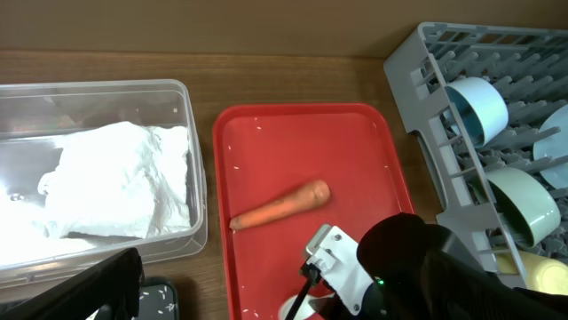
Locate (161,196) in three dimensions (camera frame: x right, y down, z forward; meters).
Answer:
(-0.151, 0.044, 0.350)

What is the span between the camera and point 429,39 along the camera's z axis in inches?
20.57

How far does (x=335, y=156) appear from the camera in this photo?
0.473m

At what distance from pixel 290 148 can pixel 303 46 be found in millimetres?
194

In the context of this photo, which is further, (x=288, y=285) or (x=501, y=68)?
(x=501, y=68)

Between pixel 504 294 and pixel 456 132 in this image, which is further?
pixel 456 132

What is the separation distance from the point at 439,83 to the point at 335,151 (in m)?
0.197

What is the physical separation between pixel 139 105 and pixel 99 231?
0.511 feet

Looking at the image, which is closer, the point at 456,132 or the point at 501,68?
the point at 456,132

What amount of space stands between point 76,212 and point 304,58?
428 mm

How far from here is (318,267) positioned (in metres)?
0.278

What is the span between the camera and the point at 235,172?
16.72 inches

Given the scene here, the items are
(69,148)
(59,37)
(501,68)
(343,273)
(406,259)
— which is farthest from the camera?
(501,68)

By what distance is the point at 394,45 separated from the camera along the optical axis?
0.551m

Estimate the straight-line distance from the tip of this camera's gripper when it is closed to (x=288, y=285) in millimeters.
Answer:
318

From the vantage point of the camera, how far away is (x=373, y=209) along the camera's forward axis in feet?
1.491

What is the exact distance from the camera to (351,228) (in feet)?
1.425

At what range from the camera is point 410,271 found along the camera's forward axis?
0.179 metres

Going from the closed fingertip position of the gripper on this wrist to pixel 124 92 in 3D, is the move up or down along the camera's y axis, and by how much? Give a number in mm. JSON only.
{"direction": "up", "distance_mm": 114}

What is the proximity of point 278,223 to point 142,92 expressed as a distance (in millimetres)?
244

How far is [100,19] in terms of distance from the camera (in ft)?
1.298

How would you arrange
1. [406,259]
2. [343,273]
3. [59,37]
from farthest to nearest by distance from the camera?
[59,37] → [343,273] → [406,259]

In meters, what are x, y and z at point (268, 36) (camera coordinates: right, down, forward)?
(-0.027, -0.207, 0.476)

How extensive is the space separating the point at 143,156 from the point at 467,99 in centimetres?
45.2

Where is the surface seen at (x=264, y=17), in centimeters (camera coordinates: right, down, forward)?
(-3.0, -21.9, 43.7)

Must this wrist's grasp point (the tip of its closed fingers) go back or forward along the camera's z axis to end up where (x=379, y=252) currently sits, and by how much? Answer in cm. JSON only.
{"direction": "forward", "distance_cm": 10.7}

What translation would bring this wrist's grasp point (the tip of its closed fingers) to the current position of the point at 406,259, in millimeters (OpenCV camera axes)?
(79, 28, 87)
